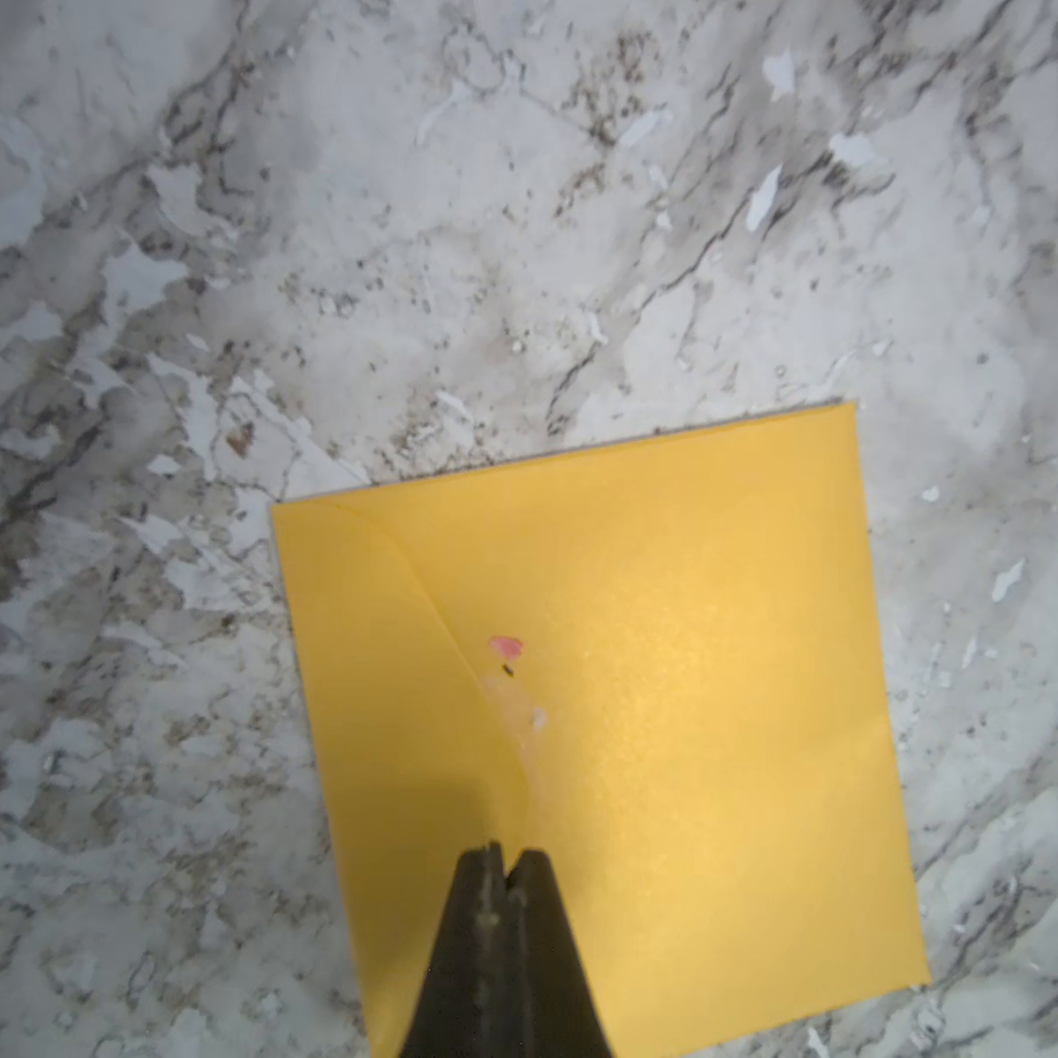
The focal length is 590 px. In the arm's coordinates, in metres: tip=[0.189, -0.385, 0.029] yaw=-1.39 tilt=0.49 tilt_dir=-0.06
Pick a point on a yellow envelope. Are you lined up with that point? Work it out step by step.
Yellow envelope: at (690, 661)
Going straight down, the gripper lands at: (481, 829)
Gap right in the picture ≈ 0.041 m
Gap up in the picture ≈ 0.028 m
Picture right, in the arm's axes = (cos(yaw), sin(yaw)) = (cos(-1.39), sin(-1.39)) = (0.180, -0.984)
Picture up, in the arm's axes = (-sin(yaw), cos(yaw)) = (0.984, 0.180)
Move = gap right · picture right + gap up · picture up = 0.041 · (0.180, -0.984) + 0.028 · (0.984, 0.180) = (0.035, -0.035) m
New position = tip + move = (0.189, -0.385) + (0.035, -0.035) = (0.224, -0.420) m
Distance to move = √(0.035² + (-0.035)²) = 0.049 m
Lined up (within 0.02 m)? 0.049 ≥ 0.02, so no
